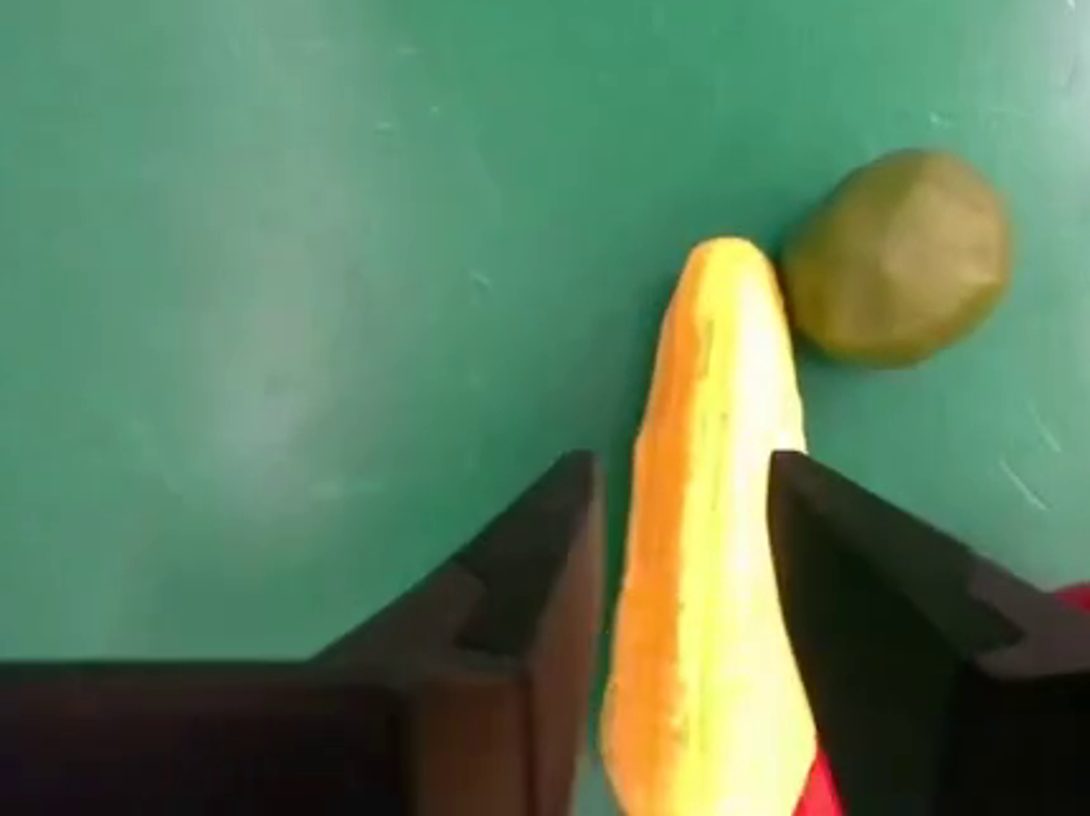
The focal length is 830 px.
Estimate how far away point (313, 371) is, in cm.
17.6
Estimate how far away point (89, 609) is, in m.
0.160
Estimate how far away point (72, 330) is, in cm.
16.6
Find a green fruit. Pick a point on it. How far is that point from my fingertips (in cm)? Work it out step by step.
Where the fingertips would meet: pixel (706, 495), depth: about 10.9 cm
Green fruit: pixel (896, 267), depth: about 16.9 cm
Forward = object depth - fingertip depth = 16.9 - 10.9 = 6.0 cm
Right of the fingertips: about 4.5 cm
Down from the fingertips: about -3.6 cm
Total distance = sqrt(forward^2 + right^2 + down^2) = sqrt(6.0^2 + 4.5^2 + (-3.6)^2) = 8.3 cm
